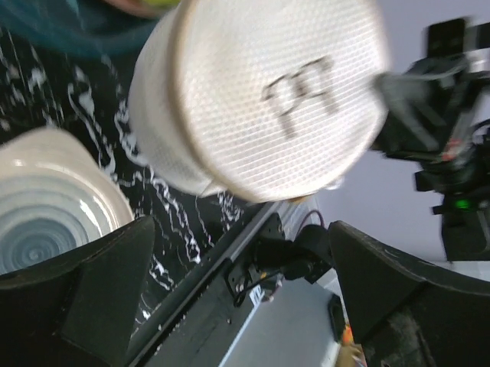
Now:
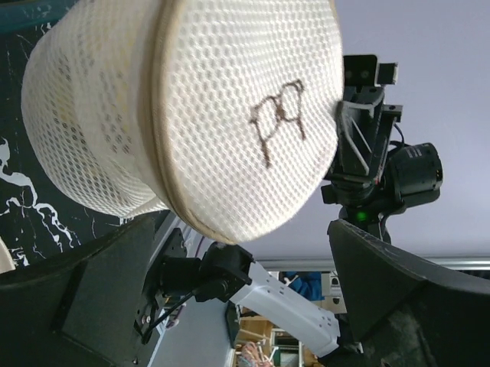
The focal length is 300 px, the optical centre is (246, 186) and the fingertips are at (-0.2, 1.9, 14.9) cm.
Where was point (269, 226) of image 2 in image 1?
[297, 188]
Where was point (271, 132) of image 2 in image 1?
[289, 107]
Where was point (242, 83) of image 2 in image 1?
[252, 66]
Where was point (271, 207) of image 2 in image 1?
[299, 172]
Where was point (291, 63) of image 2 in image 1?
[311, 44]
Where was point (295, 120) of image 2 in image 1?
[320, 95]
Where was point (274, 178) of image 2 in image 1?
[302, 146]
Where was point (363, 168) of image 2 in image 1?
[422, 143]
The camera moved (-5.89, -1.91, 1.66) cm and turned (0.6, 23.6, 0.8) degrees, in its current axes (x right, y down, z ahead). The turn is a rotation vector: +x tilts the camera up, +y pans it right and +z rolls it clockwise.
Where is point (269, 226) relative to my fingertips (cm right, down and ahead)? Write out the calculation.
In image 1: (297, 188)
Lens distortion: small
With the camera's turn undone = (297, 188) rotated by (-0.6, -23.6, -0.8) degrees = (172, 191)
Shift in x = 172 - 269 = -97 px
Pixels from centre = 172 - 246 = -74 px
Depth = (focal length * move right - pixels from centre * move ahead) / shift = (300 * (-5.89) - (-74) * 1.66) / (-97) = (-1767 - (-122.84)) / (-97) = -1644.16 / (-97) = 17.0 cm
Right of the camera = (x - centre x) * depth / focal length = (269 - 246) * 17.0 / 300 = 1.3 cm
Down from the camera = (y - centre y) * depth / focal length = (226 - 186) * 17.0 / 300 = 2.3 cm
From the fingertips = (right, down, depth) - fingertips = (1.3, 2.3, 17.0) - (-0.2, 1.9, 14.9) = (1.5, 0.4, 2.1) cm
Between the fingers? no
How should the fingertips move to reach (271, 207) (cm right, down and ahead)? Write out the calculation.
In image 1: (299, 172)
Lens distortion: small
With the camera's turn undone = (299, 172) rotated by (-0.6, -23.6, -0.8) degrees = (173, 175)
Shift in x = 173 - 271 = -98 px
Pixels from centre = 173 - 246 = -73 px
Depth = (focal length * move right - pixels from centre * move ahead) / shift = (300 * (-5.89) - (-73) * 1.66) / (-98) = (-1767 - (-121.18)) / (-98) = -1645.82 / (-98) = 16.8 cm
Right of the camera = (x - centre x) * depth / focal length = (271 - 246) * 16.8 / 300 = 1.4 cm
Down from the camera = (y - centre y) * depth / focal length = (207 - 186) * 16.8 / 300 = 1.2 cm
From the fingertips = (right, down, depth) - fingertips = (1.4, 1.2, 16.8) - (-0.2, 1.9, 14.9) = (1.6, -0.7, 1.9) cm
Between the fingers? no
